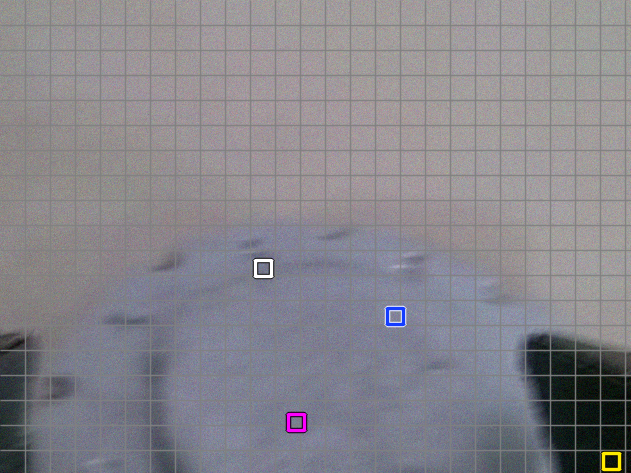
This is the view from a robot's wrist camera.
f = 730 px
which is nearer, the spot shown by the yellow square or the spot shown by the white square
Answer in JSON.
{"value": "spot shown by the yellow square"}
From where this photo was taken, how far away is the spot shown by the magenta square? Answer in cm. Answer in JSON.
{"value_cm": 10.2}
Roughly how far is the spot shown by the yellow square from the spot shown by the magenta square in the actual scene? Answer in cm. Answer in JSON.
{"value_cm": 4.0}
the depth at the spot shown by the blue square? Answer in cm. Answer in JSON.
{"value_cm": 11.6}
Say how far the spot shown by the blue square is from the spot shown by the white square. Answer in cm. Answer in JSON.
{"value_cm": 2.5}
